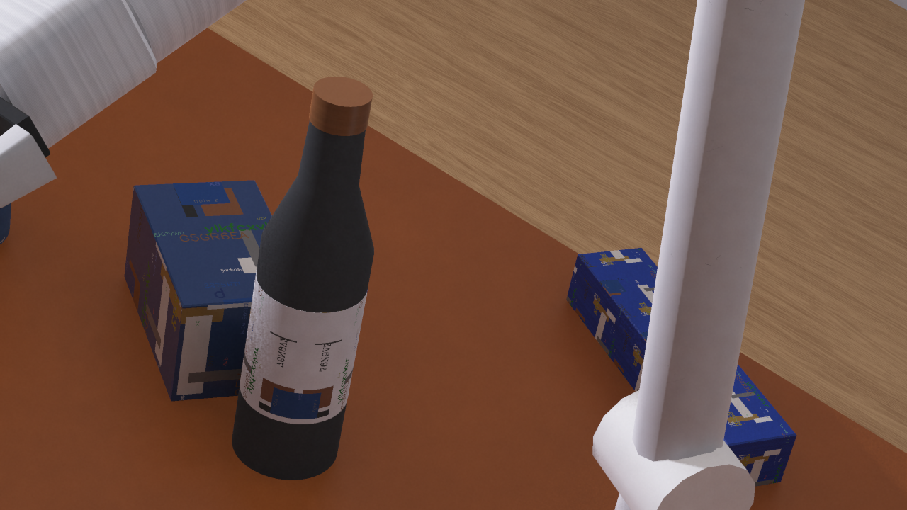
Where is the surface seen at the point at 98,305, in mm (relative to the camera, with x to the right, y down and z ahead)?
(-214, 31, 1207)

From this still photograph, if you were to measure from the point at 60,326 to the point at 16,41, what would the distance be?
505 mm

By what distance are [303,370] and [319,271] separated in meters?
0.06

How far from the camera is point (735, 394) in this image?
3.873ft

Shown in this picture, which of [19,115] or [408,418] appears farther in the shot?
[408,418]

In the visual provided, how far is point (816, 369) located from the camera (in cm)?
267.8

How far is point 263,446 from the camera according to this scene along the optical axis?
1095 millimetres

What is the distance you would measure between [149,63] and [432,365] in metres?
0.52

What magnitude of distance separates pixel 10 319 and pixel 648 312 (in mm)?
387

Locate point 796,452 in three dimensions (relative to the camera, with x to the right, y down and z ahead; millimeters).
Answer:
(207, 119, 1207)

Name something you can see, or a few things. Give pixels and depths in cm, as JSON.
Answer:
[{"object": "box", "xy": [195, 279], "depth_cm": 112.9}]

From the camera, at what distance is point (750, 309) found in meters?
2.77

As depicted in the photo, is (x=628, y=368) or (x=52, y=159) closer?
(x=628, y=368)

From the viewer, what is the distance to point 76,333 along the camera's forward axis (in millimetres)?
1181

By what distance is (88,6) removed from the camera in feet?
2.32

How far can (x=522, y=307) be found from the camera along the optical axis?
128.4cm

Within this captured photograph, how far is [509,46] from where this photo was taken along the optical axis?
3301 millimetres

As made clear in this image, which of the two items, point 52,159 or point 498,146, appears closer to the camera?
point 52,159
